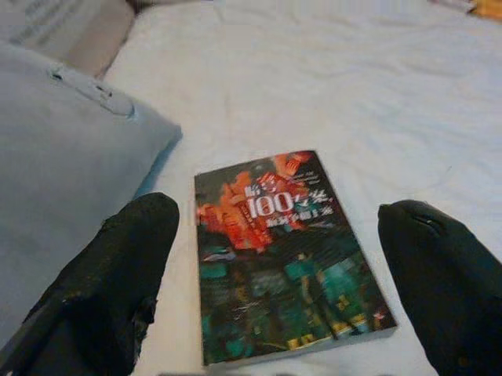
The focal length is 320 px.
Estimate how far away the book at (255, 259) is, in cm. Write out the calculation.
Actual size ≈ 14.2 cm
Edge pixels: (199, 270), (357, 241)
Size in the image = √((357 - 199)² + (270 - 241)²) = 161 px
Distance = focal length × actual size / size in the image = 320 × 14.2 / 161 = 28.2 cm
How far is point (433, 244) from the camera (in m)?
0.07
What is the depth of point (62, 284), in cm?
6.0
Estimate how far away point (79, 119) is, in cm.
27.0
